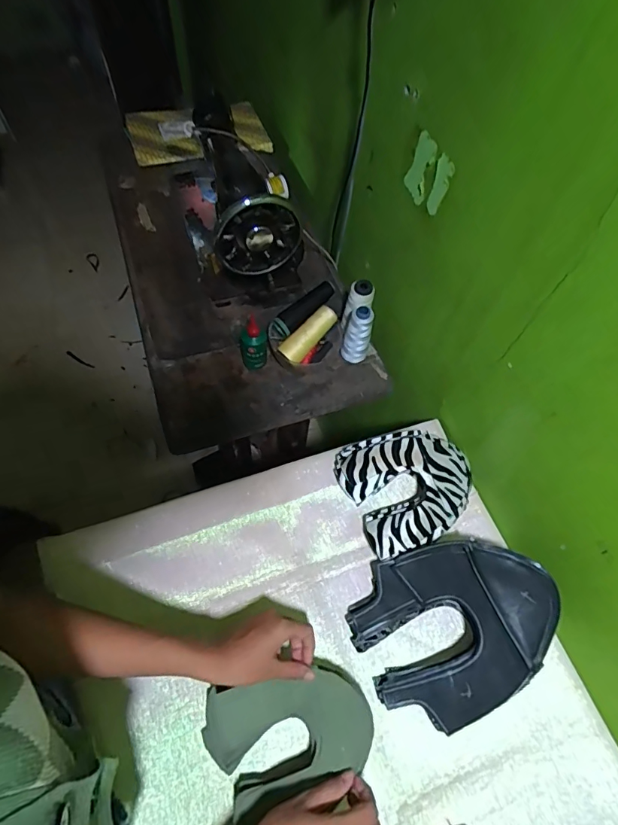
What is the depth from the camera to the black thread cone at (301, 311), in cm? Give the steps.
Edge pixels: (269, 337), (330, 283)
Actual span across the view ≈ 13.5 cm
Span in pixels = √((330 − 269)² + (337 − 283)²) = 81 px
Focal length ≈ 450 px
Depth = focal length × actual span / span in pixels = 450 × 13.5 / 81 = 75.0 cm
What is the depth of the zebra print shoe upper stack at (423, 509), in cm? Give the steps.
Edge pixels: (362, 524), (470, 469)
Actual span across the view ≈ 17.3 cm
Span in pixels = √((470 − 362)² + (524 − 469)²) = 121 px
Depth = focal length × actual span / span in pixels = 450 × 17.3 / 121 = 64.3 cm
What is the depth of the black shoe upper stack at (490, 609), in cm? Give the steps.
Edge pixels: (345, 617), (560, 617)
Actual span across the view ≈ 26.1 cm
Span in pixels = 560 − 345 = 215 px
Depth = focal length × actual span / span in pixels = 450 × 26.1 / 215 = 54.6 cm
